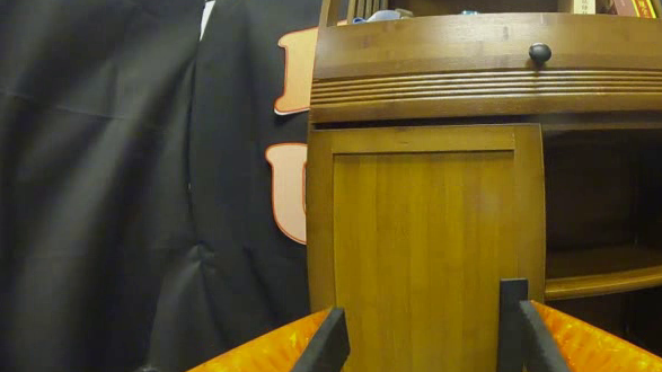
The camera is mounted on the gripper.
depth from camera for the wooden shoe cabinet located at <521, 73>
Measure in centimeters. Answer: 35.1 centimeters.
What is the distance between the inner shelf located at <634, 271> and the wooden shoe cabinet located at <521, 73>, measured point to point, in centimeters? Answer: 33.9 centimeters.
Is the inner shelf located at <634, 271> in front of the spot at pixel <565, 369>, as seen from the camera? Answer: No.
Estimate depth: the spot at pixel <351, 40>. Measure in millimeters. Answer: 444 millimeters.
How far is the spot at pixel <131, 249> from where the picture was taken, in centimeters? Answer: 87.9 centimeters.
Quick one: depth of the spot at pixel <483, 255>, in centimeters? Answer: 36.9 centimeters.
